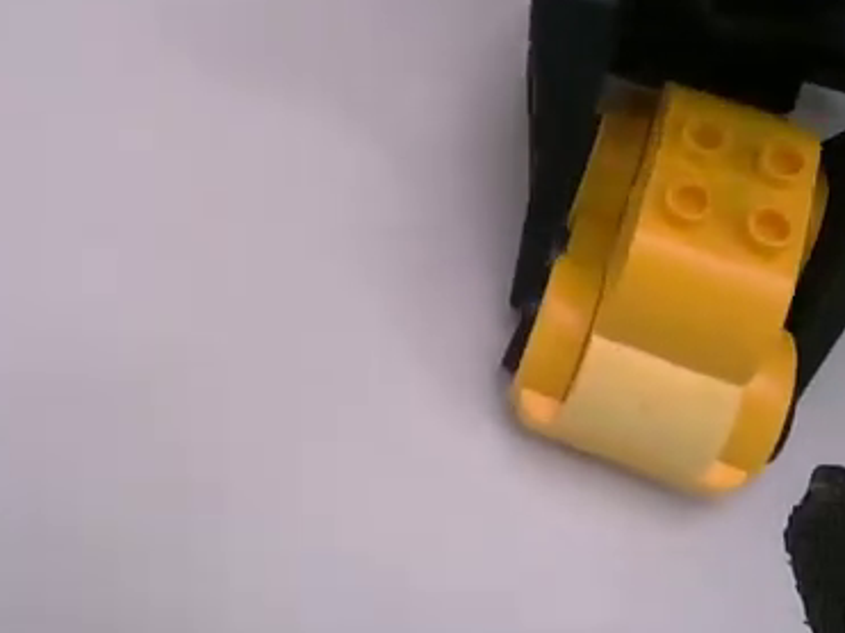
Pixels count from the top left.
Input: how far ahead of the gripper tips is the yellow lego taxi along its axis
(A) 3 in (B) 2 in
Output: A
Input: Which way is the yellow lego taxi, left or right of the gripper jaws?
(A) left (B) right
Output: B
